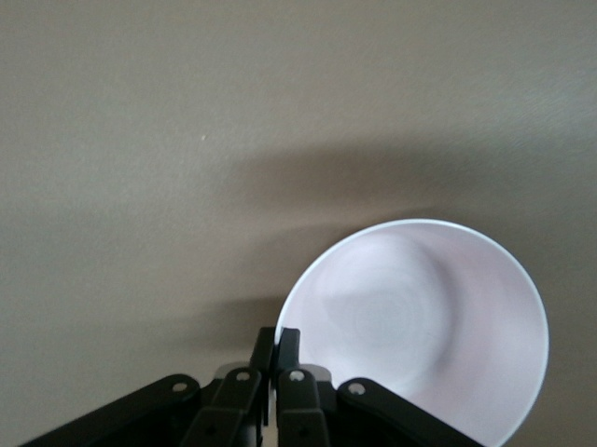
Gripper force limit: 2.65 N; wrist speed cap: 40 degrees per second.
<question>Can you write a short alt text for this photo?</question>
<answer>A black robotic gripper at the rim of a pale, round container on a plain greyish-brown surface.</answer>
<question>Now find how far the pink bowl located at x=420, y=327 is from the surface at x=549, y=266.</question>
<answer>0.077 m</answer>
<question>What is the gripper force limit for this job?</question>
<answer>The gripper force limit is 2.65 N.</answer>
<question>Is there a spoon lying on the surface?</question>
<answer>No, there is no spoon in view.</answer>
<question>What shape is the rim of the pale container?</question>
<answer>Round, like a circle.</answer>
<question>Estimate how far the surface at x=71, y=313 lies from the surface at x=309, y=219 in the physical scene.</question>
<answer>0.138 m</answer>
